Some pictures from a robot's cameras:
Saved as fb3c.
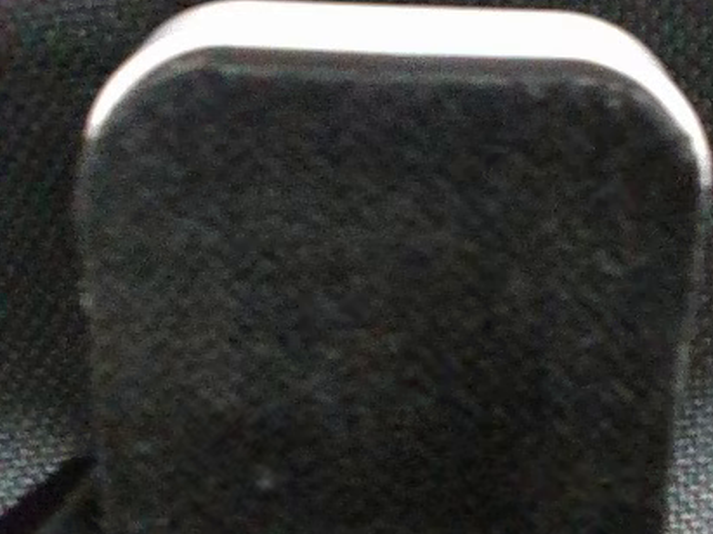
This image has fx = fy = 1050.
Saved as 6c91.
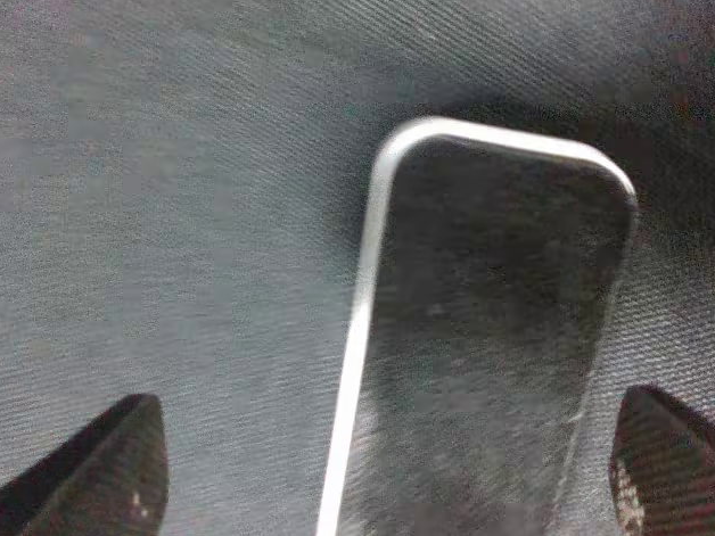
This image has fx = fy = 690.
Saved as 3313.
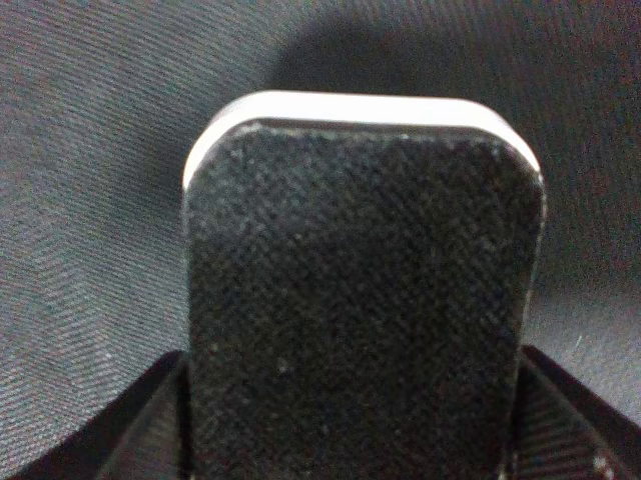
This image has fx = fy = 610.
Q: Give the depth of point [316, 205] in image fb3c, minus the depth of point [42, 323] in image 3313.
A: -3.0 in
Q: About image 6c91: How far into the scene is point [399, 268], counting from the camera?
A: 6.7 in
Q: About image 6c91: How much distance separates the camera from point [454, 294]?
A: 6.8 in
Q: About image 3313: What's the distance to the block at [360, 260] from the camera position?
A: 3.7 in
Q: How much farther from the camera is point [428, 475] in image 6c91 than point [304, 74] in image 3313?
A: 1.6 in
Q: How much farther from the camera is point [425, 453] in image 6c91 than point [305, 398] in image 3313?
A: 3.3 in
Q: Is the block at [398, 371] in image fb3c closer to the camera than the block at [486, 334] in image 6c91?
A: yep
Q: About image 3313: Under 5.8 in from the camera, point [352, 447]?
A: yep
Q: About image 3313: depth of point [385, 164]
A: 3.5 in
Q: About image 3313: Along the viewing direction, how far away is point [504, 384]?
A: 3.9 in
